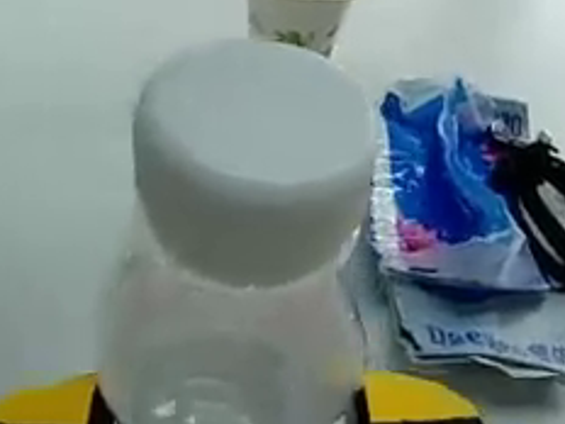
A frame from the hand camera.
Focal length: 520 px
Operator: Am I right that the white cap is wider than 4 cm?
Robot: no
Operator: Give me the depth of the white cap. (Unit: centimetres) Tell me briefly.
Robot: Depth: 5.8 cm.
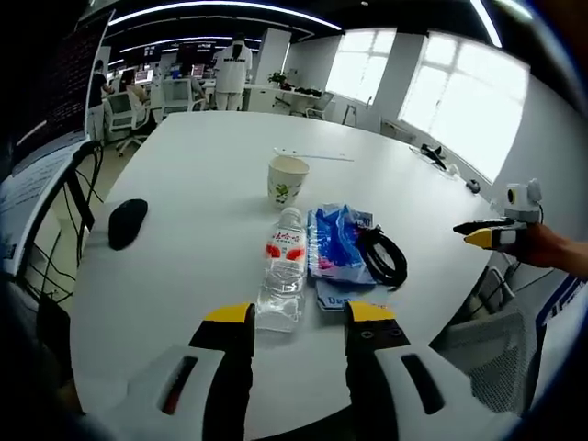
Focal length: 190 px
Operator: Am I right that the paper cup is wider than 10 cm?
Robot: no
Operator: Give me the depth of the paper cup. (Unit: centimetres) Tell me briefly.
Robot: Depth: 31.7 cm.
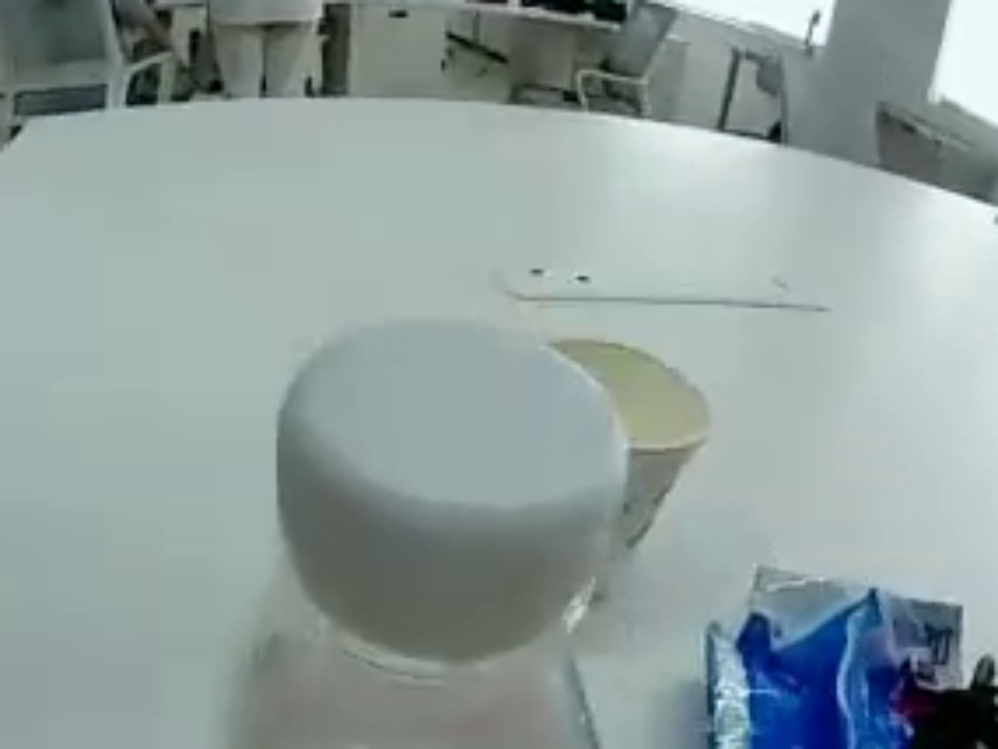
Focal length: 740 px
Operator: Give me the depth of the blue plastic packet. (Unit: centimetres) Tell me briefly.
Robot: Depth: 21.9 cm.
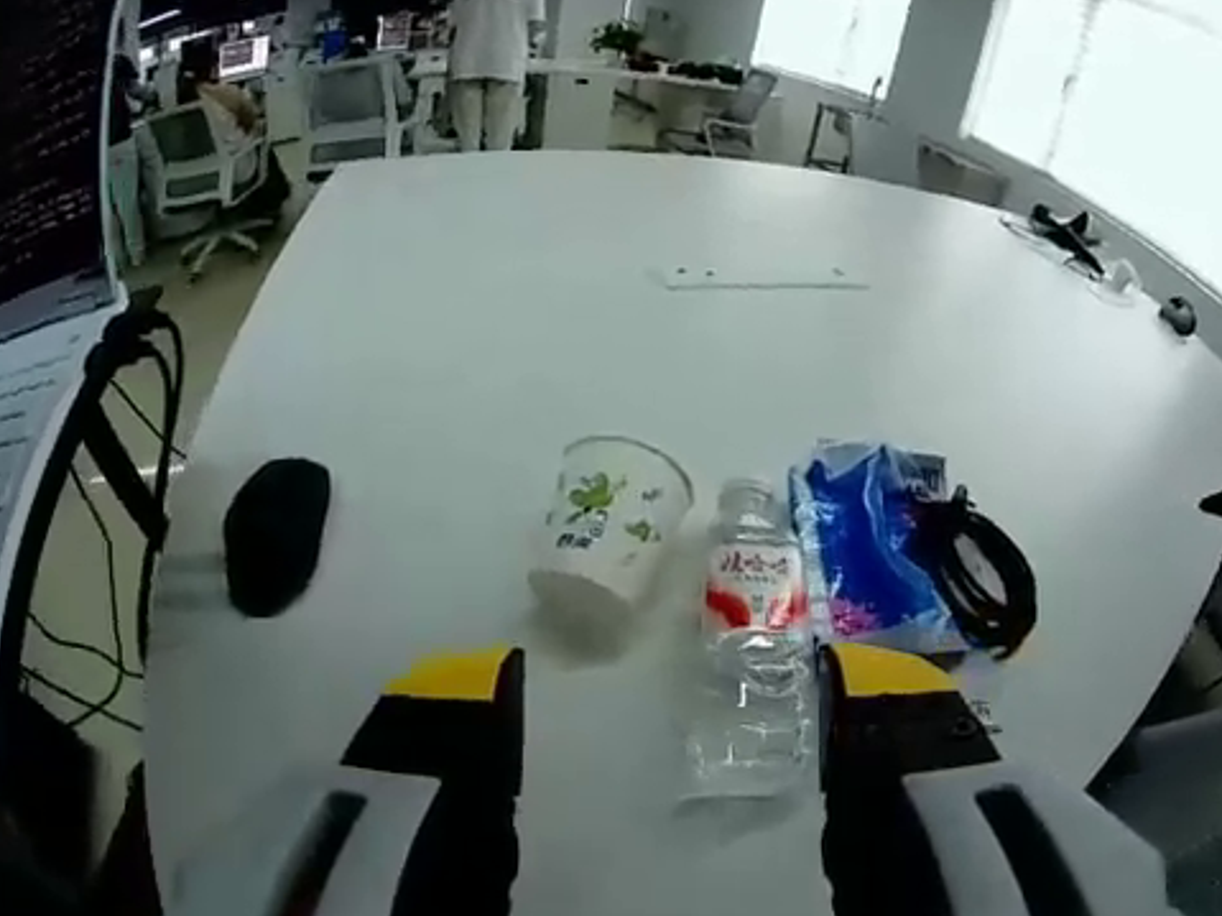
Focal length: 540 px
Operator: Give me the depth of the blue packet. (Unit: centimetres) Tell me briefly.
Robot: Depth: 31.4 cm.
